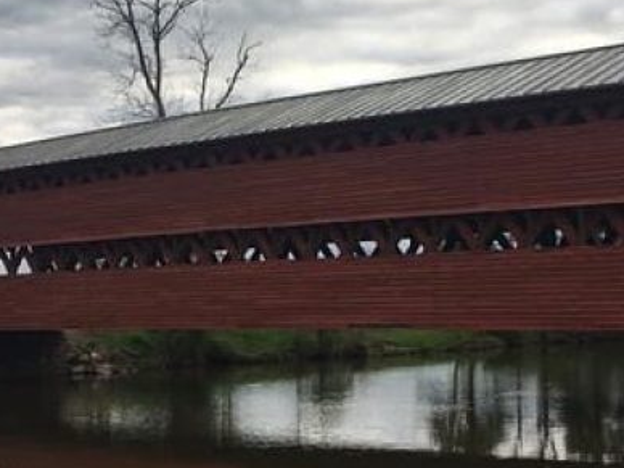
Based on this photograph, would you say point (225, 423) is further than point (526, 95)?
Yes

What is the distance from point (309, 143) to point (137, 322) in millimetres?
5838

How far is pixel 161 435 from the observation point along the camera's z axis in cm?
1912

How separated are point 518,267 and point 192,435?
20.1 feet

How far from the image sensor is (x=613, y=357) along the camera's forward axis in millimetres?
38690

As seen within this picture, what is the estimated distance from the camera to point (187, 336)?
37830mm

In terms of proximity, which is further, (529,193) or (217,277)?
(217,277)

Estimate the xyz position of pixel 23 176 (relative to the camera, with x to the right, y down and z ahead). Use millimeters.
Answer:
(-6844, -1364, 27123)

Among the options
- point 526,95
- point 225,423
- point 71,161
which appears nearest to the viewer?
point 526,95

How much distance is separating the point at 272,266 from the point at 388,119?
11.9ft

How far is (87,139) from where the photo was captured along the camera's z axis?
2785cm

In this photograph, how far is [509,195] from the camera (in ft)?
58.6

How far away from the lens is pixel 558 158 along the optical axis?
1745 cm

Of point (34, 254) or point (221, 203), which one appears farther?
point (34, 254)

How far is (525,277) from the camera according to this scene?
17587 millimetres

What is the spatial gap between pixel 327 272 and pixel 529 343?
98.3ft

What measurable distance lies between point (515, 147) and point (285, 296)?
5297 mm

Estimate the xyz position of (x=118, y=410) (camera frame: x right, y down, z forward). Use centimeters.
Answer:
(-403, 369, 2353)

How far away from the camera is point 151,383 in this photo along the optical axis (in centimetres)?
3156

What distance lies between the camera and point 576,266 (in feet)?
56.0

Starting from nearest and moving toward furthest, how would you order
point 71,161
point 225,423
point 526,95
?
point 526,95 < point 225,423 < point 71,161

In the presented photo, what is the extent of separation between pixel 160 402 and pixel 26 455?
351 inches

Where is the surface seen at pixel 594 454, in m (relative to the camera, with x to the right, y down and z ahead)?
(3.99, 3.11, 15.74)
